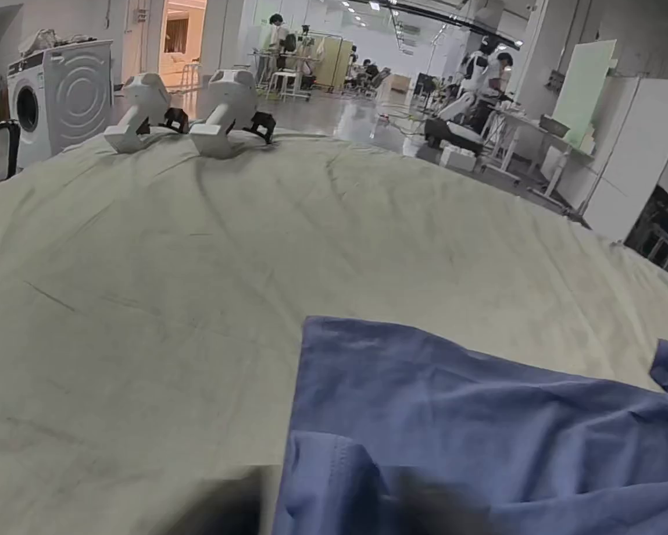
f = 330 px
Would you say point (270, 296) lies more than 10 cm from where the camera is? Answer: yes
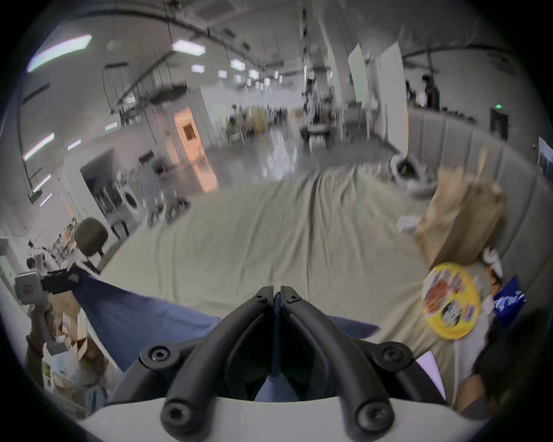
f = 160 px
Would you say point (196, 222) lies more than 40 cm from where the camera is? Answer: yes
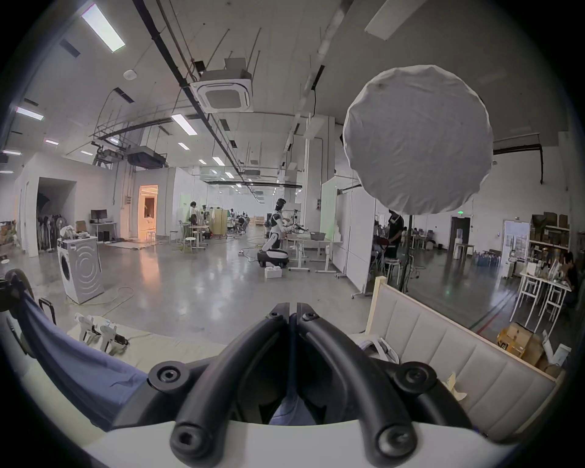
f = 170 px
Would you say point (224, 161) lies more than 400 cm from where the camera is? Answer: yes
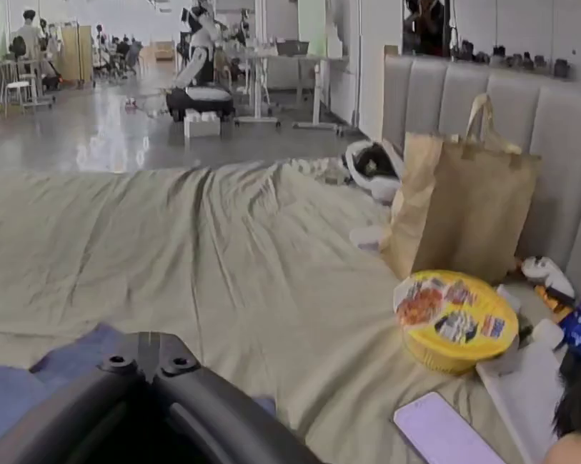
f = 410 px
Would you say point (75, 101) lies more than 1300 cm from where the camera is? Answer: no
